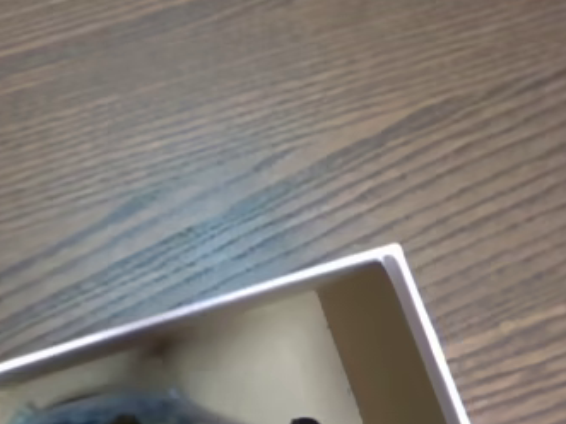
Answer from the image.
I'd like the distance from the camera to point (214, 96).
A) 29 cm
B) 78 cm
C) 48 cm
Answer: A
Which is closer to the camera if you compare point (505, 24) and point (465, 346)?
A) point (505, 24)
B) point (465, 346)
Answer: B
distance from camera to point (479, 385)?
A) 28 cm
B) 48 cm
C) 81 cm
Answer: A
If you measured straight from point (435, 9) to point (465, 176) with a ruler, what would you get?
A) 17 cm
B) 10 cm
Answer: B
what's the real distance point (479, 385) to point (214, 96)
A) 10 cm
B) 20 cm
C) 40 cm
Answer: B
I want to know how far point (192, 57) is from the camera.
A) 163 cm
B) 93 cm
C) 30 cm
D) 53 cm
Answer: C
